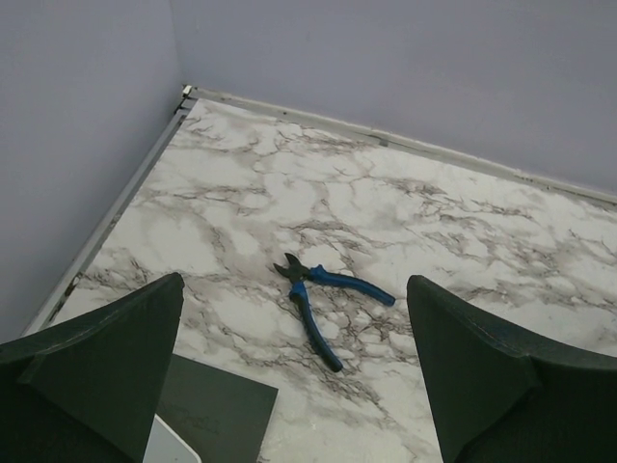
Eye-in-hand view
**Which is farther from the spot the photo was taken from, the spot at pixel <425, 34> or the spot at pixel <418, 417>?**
spot at pixel <425, 34>

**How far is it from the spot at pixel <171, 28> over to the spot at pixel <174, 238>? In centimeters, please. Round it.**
34

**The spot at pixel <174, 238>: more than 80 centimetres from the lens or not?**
No

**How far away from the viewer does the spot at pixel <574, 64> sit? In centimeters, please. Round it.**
52

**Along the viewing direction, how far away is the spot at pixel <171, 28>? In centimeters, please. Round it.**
58

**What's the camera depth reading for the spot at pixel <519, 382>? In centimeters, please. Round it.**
7

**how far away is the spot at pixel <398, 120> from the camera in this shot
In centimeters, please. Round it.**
65

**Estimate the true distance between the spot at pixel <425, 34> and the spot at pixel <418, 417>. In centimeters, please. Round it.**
49

